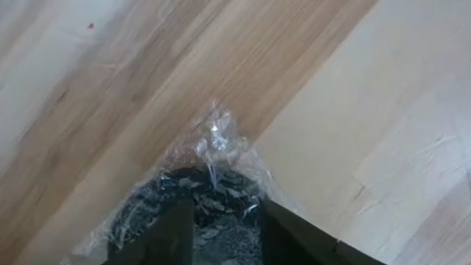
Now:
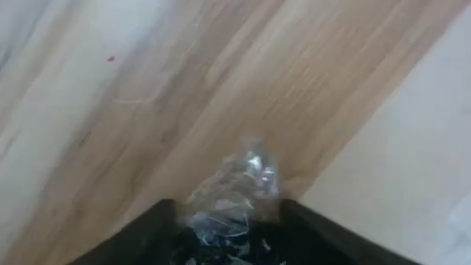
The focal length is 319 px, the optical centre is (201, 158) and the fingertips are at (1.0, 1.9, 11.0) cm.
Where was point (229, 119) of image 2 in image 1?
[190, 85]
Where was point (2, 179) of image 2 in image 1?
out of view
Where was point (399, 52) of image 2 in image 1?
[323, 39]
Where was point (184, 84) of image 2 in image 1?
[154, 53]
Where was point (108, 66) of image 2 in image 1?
[87, 32]
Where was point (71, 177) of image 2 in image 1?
[49, 128]
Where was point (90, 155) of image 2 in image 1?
[68, 110]
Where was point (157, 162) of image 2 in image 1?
[128, 117]
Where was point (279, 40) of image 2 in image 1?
[231, 25]
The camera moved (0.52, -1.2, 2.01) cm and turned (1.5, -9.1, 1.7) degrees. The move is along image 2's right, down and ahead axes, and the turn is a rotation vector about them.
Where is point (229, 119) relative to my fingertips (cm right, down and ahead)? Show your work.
In image 1: (190, 85)
Lens distortion: small
Corrected for the turn = (190, 85) rotated by (-1.5, 9.1, -1.7) degrees = (239, 93)
Disparity in y = 93 - 119 = -26 px
Pixels from centre = 93 - 158 = -65 px
Depth = (focal length * move down - pixels from centre * move ahead) / disparity = (319 * (-1.2) - (-65) * 2.01) / (-26) = (-382.8 - (-130.65)) / (-26) = -252.15 / (-26) = 9.7 cm
Right of the camera = (x - centre x) * depth / focal length = (229 - 201) * 9.7 / 319 = 0.9 cm
Down from the camera = (y - centre y) * depth / focal length = (119 - 158) * 9.7 / 319 = -1.2 cm
Offset = (right, down, depth) - fingertips = (0.9, -1.2, 9.7) - (1.0, 1.9, 11.0) = (-0.1, -3.1, -1.3) cm
Between the fingers? no
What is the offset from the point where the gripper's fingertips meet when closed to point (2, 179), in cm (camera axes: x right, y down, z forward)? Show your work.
In image 1: out of view, so can't triangulate
Depth by eye: about 10.1 cm
Right of the camera = (x - centre x) * depth / focal length = (2 - 201) * 10.1 / 319 = -6.3 cm
Down from the camera = (y - centre y) * depth / focal length = (179 - 158) * 10.1 / 319 = 0.7 cm
Offset = (right, down, depth) - fingertips = (-6.3, 0.7, 10.1) - (1.0, 1.9, 11.0) = (-7.3, -1.2, -0.9) cm
Between the fingers? no
